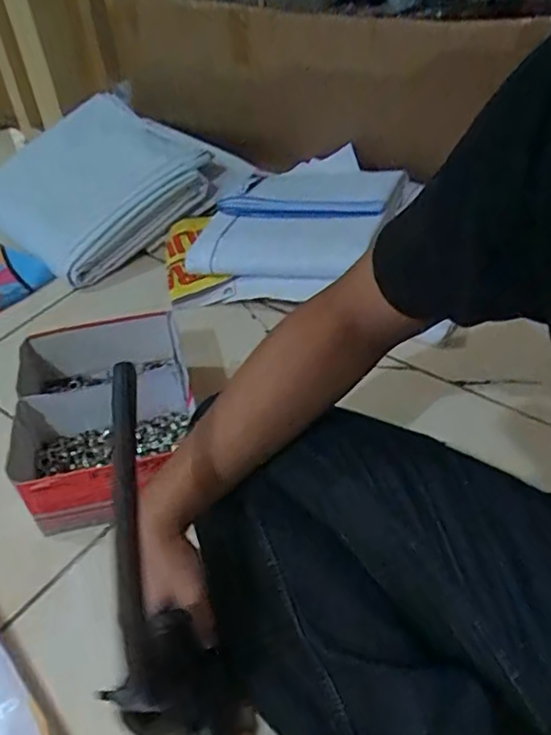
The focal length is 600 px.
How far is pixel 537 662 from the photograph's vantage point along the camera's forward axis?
43.3 cm

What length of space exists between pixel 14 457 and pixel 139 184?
53.3 centimetres

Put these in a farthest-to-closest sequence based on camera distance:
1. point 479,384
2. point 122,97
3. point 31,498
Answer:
1. point 122,97
2. point 479,384
3. point 31,498

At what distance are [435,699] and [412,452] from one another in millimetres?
203

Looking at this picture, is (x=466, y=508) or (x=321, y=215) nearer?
(x=466, y=508)

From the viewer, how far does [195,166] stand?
42.97 inches

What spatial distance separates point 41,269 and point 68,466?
19.93 inches

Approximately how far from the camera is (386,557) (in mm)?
490

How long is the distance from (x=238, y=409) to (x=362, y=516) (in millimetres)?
144

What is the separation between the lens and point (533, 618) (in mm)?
449

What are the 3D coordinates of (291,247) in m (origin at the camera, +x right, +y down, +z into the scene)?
(0.024, -0.190, 0.967)

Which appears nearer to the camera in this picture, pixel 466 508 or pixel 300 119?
pixel 466 508

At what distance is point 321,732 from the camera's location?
0.447 meters

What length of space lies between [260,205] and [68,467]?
0.544m

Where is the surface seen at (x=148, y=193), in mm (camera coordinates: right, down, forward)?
(-217, -295, 1031)

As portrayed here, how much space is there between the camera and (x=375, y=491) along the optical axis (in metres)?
0.517

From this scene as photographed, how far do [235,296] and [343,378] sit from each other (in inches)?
20.20

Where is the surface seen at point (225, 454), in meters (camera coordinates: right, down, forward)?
(-0.038, 0.068, 0.460)

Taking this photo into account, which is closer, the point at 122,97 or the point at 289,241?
the point at 289,241

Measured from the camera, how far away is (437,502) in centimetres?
51.6

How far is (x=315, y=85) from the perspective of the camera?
46.12 inches

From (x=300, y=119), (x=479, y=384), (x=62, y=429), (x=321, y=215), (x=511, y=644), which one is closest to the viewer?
(x=511, y=644)

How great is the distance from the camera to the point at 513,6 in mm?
826
